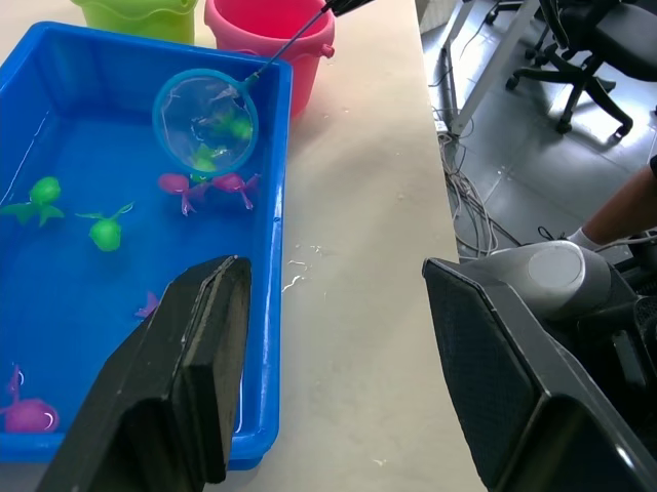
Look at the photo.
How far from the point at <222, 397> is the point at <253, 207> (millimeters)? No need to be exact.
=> ~256 millimetres
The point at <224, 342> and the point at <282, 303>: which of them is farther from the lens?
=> the point at <282, 303>
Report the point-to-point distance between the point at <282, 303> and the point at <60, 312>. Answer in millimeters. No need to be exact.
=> ~137 millimetres
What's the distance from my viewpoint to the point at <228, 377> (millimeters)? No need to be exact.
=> ~68 millimetres
